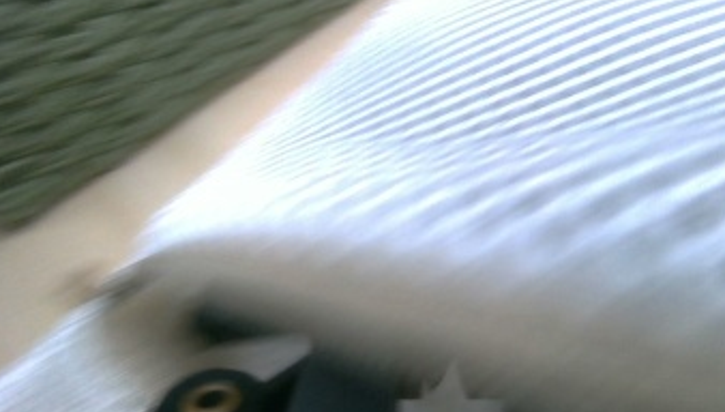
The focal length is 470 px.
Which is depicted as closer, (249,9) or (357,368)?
(357,368)

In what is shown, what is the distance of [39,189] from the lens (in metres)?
0.175

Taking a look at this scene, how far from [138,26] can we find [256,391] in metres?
0.169

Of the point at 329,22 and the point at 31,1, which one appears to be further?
the point at 329,22

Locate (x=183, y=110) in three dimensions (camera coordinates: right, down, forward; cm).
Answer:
(-7.4, -4.0, 19.8)

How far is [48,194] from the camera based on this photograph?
0.175 m

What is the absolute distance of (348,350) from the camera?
65 millimetres

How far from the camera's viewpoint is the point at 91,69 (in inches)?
7.01

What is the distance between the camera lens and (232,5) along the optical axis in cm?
20.2

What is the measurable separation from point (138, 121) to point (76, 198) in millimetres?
41

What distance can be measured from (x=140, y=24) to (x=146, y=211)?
0.073 metres

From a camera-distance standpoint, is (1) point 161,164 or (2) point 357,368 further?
(1) point 161,164

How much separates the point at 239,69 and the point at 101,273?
0.105 metres

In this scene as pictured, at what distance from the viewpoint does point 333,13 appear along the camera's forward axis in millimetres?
235

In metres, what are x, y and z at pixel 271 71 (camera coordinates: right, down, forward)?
(-0.040, -0.060, 0.210)

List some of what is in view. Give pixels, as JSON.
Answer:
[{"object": "mesh", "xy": [573, 159]}]

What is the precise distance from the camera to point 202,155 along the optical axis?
182mm

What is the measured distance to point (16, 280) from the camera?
0.511ft
